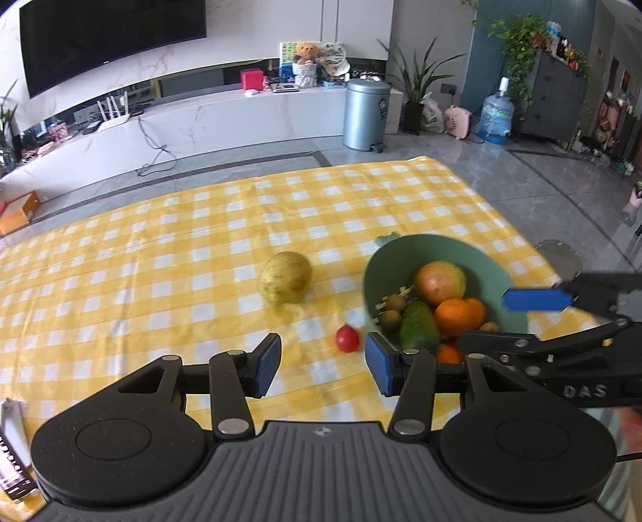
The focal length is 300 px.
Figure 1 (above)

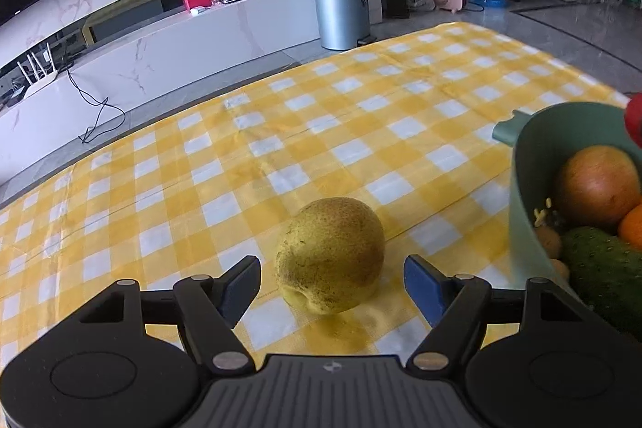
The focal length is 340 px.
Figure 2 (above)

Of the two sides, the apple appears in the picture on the right.
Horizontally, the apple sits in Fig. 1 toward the right.
